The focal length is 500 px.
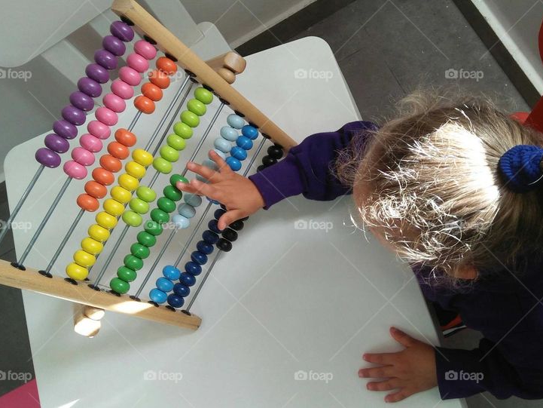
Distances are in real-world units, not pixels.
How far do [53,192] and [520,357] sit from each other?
33.4 inches

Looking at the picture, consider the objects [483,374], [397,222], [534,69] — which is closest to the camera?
[397,222]

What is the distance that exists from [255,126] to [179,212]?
20 centimetres

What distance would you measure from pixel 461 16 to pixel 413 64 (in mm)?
229

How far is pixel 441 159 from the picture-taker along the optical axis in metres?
0.58

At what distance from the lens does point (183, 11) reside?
1.07 meters

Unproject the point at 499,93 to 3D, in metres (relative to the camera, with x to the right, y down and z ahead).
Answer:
(0.71, -0.34, 1.52)

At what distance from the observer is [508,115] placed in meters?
0.66

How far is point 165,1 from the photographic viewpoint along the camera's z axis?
103 centimetres

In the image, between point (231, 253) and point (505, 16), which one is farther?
point (505, 16)

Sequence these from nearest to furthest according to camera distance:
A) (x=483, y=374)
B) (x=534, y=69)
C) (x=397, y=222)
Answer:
(x=397, y=222), (x=483, y=374), (x=534, y=69)

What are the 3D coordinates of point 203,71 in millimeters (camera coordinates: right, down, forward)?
(-104, -204, 780)

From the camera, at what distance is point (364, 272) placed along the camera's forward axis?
828 millimetres

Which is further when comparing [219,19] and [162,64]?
[219,19]

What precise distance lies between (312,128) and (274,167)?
113mm

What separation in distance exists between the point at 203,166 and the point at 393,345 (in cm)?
42

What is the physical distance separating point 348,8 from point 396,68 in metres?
0.28

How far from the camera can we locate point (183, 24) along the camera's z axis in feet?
3.57

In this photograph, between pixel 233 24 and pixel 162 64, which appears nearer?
pixel 162 64

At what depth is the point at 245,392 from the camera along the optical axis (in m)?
0.82

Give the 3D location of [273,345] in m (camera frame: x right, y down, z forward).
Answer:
(0.00, 0.23, 0.83)

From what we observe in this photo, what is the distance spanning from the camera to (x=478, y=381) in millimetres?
766

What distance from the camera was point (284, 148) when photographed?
36.0 inches
